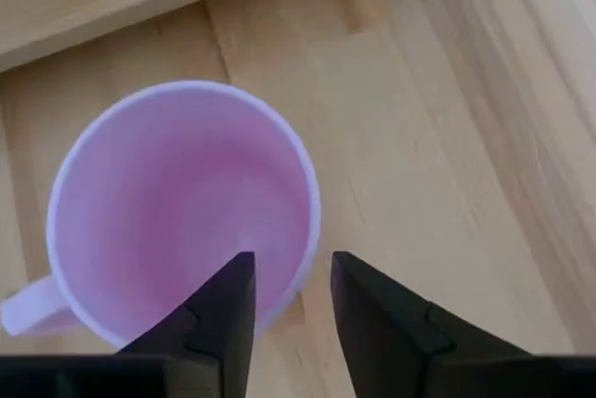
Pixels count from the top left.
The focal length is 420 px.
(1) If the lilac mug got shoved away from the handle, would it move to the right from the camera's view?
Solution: Yes
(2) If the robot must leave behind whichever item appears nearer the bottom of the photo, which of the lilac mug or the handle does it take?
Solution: The lilac mug
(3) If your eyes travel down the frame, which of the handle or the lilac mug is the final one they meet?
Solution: The handle
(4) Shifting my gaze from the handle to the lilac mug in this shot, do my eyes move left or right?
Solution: Right
